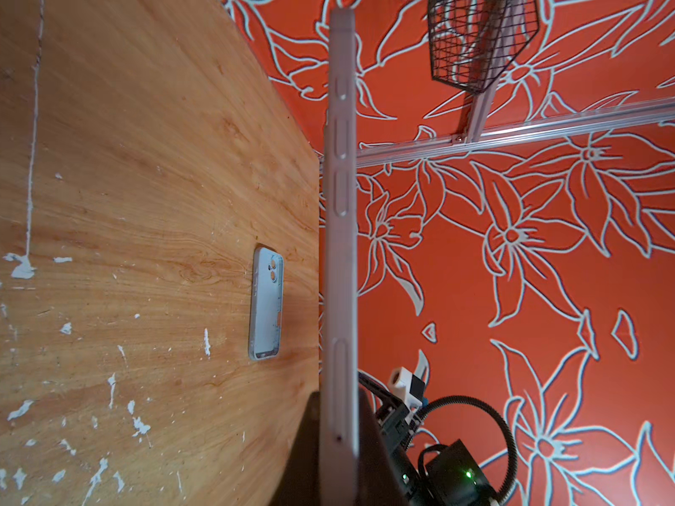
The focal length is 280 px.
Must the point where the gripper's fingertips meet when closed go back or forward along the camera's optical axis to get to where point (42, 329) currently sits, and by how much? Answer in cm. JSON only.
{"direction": "forward", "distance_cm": 7.9}

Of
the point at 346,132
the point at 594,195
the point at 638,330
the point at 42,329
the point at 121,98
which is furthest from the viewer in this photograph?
the point at 594,195

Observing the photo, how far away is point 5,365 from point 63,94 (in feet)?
0.55

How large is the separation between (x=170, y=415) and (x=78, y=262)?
0.499ft

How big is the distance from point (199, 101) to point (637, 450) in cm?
90.4

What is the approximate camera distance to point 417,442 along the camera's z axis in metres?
0.65

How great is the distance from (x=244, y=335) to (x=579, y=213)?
0.74 meters

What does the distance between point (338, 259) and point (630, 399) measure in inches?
31.02

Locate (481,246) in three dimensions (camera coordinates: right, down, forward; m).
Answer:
(0.341, -0.017, 0.684)

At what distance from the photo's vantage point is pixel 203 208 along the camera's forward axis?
32.1 cm

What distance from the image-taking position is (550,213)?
657 millimetres

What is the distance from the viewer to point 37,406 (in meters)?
0.17

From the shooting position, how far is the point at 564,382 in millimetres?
593

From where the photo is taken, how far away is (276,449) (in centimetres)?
44.5

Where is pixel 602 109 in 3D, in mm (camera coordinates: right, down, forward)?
(591, -302, 636)

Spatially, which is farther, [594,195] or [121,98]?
[594,195]

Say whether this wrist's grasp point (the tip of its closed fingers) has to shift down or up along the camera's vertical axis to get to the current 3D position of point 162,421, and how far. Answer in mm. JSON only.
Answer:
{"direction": "down", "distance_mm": 92}

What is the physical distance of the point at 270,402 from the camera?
1.431 feet

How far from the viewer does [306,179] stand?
65.5 centimetres

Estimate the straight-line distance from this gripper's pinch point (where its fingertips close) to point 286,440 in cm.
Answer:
46.3

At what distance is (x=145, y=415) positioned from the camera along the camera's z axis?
0.785 feet

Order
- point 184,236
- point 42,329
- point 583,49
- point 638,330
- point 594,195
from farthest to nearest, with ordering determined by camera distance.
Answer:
point 594,195
point 638,330
point 583,49
point 184,236
point 42,329

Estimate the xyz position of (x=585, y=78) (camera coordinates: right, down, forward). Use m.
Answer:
(0.485, -0.321, 0.554)

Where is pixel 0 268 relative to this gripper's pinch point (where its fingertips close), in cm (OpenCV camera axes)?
(-18.9, -3.9, 6.2)

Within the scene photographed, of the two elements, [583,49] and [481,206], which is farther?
[481,206]

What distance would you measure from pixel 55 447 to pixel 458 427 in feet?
2.20
